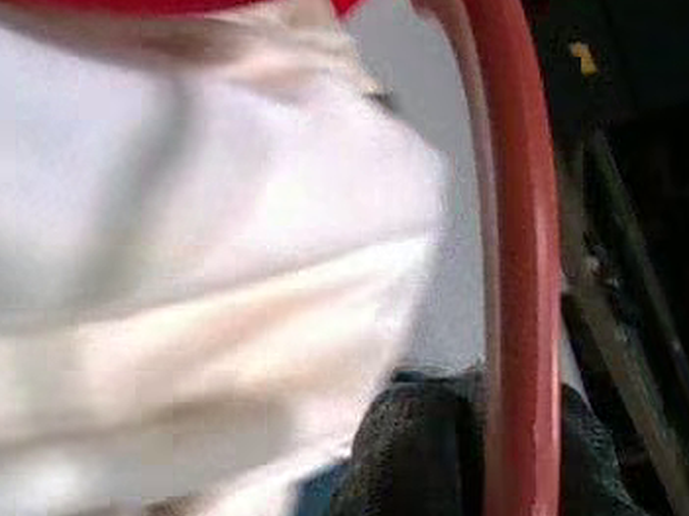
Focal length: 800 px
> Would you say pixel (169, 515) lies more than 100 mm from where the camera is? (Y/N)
Y.
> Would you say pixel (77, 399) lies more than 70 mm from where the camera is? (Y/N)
Y.
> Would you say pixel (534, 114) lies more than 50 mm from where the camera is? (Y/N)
Y.
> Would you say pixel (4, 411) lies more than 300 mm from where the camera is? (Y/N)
N.
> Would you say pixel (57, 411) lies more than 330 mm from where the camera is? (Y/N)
N.
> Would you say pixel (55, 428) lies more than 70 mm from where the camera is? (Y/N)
Y.
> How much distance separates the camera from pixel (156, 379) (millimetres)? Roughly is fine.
154
